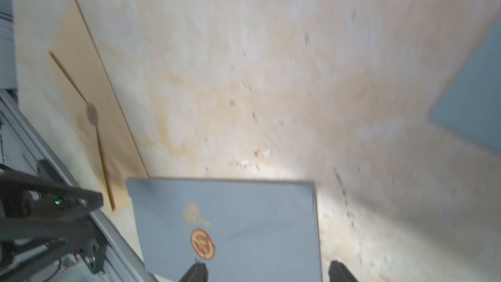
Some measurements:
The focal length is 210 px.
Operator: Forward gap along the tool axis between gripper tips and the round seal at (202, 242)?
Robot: 8 cm
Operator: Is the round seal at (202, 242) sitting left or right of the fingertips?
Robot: left
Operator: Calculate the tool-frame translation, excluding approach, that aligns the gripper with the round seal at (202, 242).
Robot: left by 6 cm, down by 7 cm
